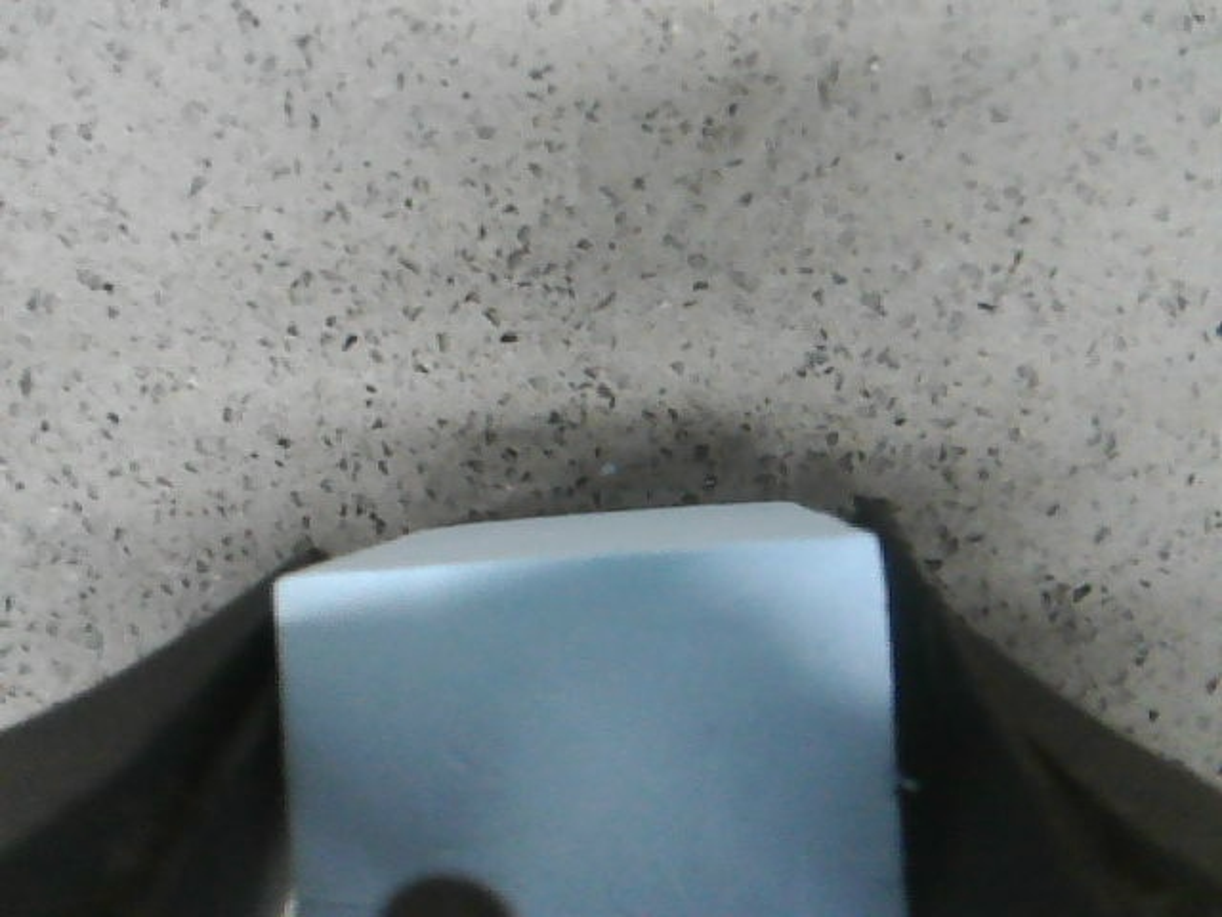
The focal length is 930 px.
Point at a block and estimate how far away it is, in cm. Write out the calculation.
Position in the image: (594, 726)
Endpoints: (282, 735), (895, 707)
Size in the image = √((895 - 282)² + (735 - 707)²) = 614 px
Real size ≈ 5.8 cm
Distance from the camera = focal length · real size / size in the image = 930 · 5.8 / 614 = 8.8 cm
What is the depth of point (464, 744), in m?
0.09
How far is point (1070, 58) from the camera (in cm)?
15.0
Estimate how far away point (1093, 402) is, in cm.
14.7
